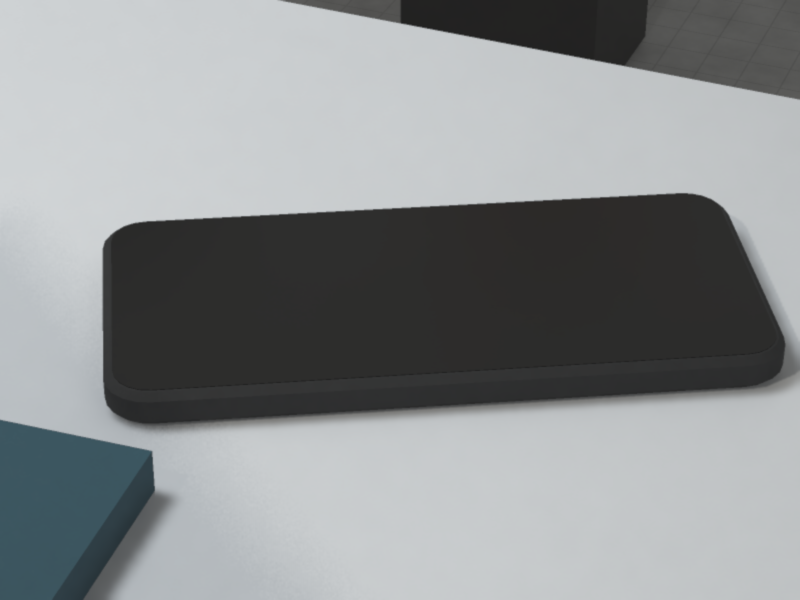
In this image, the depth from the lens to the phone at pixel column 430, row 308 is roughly 47.4 centimetres.
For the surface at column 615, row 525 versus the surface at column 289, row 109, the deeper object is the surface at column 289, row 109.
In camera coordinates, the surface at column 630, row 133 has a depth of 55.5 centimetres.
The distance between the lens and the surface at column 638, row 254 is 49.3 centimetres.
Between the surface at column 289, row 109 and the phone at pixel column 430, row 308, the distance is 10.9 centimetres.
